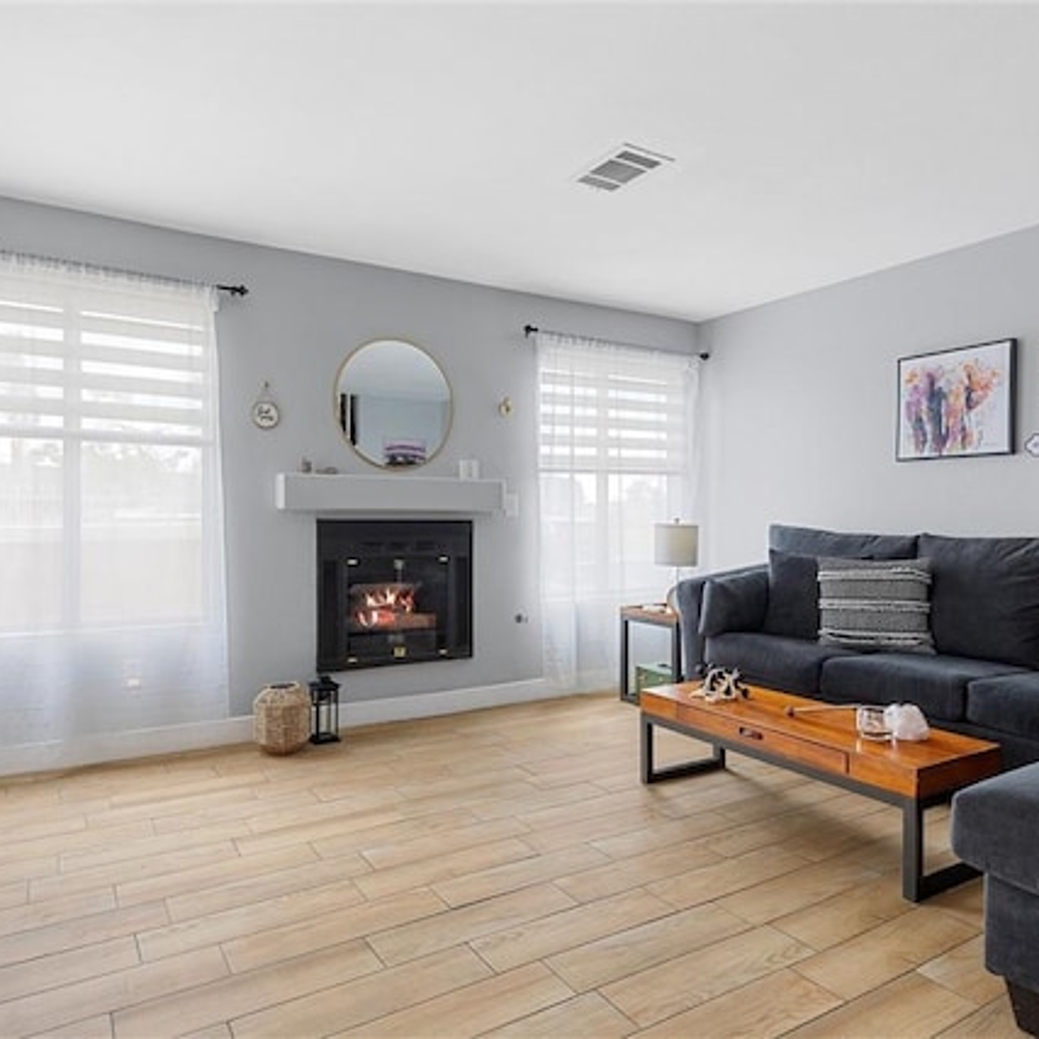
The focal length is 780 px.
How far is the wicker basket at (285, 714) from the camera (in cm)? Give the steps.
Edge pixels: (282, 682), (282, 756)
Real span ≈ 33.7 cm
Apparent span = 756 − 682 = 74 px
Distance from the camera = focal length × real span ÷ apparent span = 780 × 33.7 ÷ 74 = 355.2 cm
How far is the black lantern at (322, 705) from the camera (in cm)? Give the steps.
Edge pixels: (325, 674), (324, 745)
Real span ≈ 34.9 cm
Apparent span = √((325 − 324)² + (745 − 674)²) = 71 px
Distance from the camera = focal length × real span ÷ apparent span = 780 × 34.9 ÷ 71 = 383.4 cm
